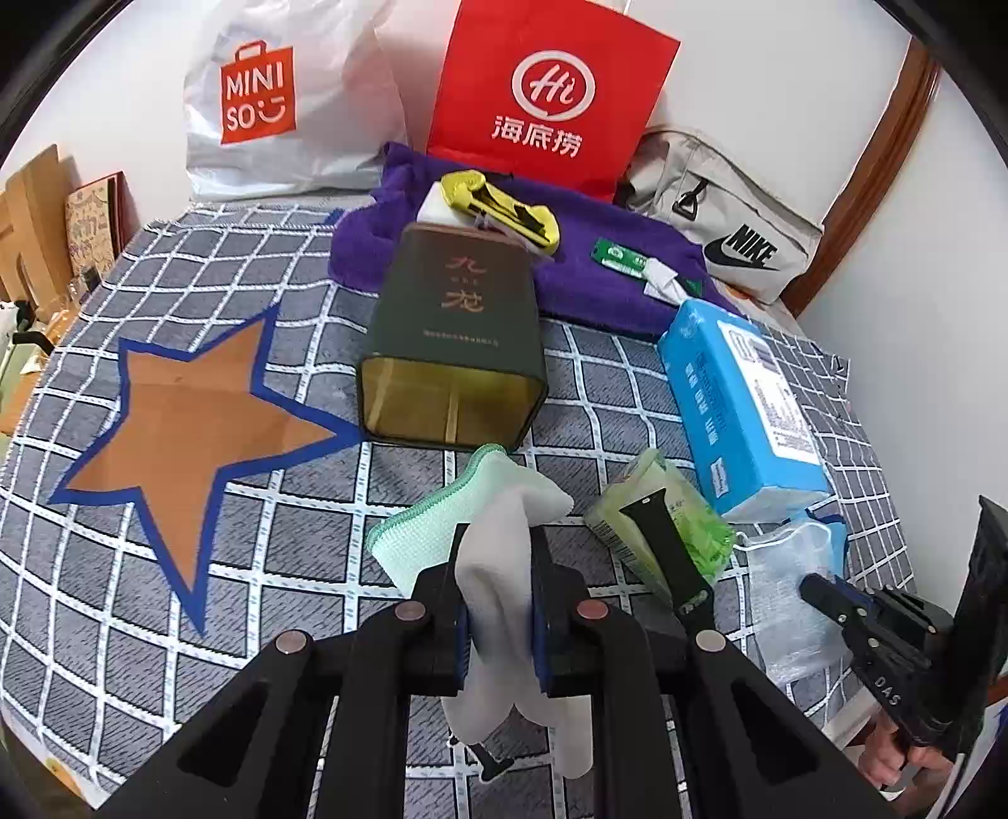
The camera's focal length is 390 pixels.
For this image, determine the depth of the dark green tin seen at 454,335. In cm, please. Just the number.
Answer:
15.4
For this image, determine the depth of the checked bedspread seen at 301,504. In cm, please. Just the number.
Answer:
15.9
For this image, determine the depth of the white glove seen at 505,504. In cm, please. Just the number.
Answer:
9.9
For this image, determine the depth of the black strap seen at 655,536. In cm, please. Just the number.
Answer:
17.6
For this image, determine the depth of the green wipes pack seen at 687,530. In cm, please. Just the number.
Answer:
18.2
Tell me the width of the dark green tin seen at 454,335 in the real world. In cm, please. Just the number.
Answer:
7.6
